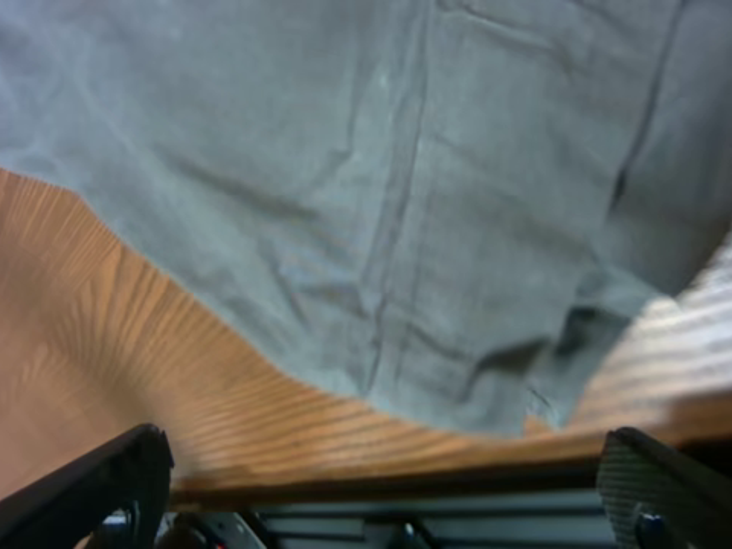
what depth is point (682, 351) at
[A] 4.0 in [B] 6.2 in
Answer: B
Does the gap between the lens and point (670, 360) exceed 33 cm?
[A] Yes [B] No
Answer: B
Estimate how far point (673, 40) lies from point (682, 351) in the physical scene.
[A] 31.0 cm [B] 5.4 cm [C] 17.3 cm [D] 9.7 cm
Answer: D
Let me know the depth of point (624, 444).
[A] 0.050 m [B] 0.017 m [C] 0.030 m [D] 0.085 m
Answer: D
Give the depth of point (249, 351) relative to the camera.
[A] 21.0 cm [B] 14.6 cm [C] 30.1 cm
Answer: C
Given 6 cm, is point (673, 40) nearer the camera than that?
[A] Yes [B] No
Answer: B
